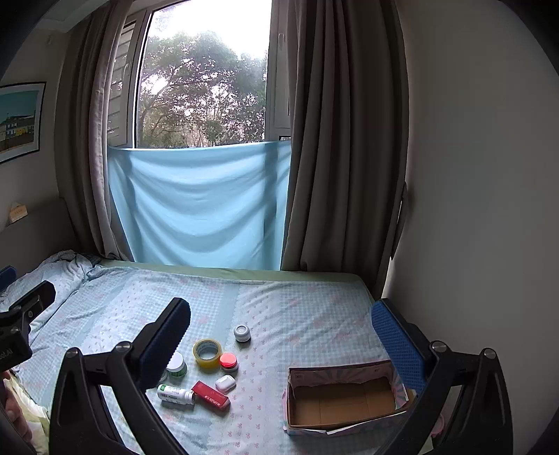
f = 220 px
Between the open cardboard box located at column 344, row 399 and the yellow tape roll located at column 207, row 352, the one more in the foreground is the open cardboard box.
Straight-line distance, point column 232, row 338 to point column 459, row 257: 793 millimeters.
Point column 459, row 257 sits 509 millimeters from the camera.
The depth of point column 232, row 338 is 649 millimeters.
Point column 401, row 108 appears at a camera distance of 601 millimeters.
Relative to the camera, point column 381, row 237 sits at a depth of 953 millimeters.
Point column 452, row 144 lies at roughly 485 millimeters from the camera.
